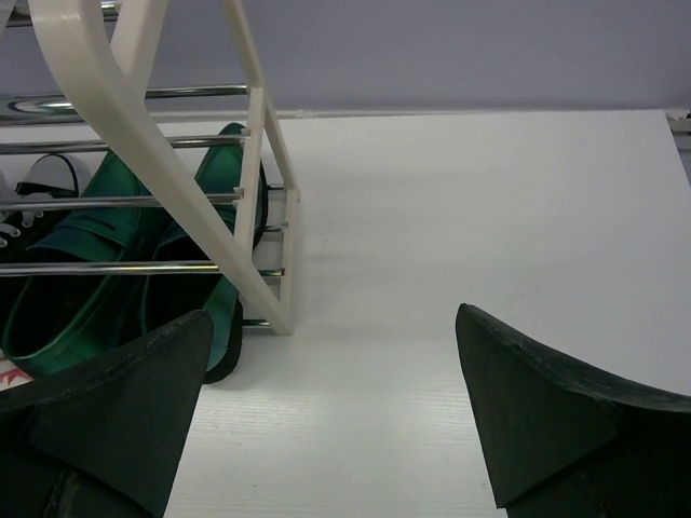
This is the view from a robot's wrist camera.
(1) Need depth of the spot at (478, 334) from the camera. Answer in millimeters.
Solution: Roughly 125 mm from the viewpoint.
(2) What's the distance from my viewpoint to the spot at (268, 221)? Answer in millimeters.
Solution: Close to 527 mm.
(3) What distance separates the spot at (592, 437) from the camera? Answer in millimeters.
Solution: 67 mm, roughly.
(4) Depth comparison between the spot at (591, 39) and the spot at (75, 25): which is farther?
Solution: The spot at (591, 39), it's more distant.
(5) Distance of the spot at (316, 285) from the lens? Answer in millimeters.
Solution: Close to 500 mm.
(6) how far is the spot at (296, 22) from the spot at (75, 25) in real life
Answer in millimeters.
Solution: Roughly 397 mm in a straight line.
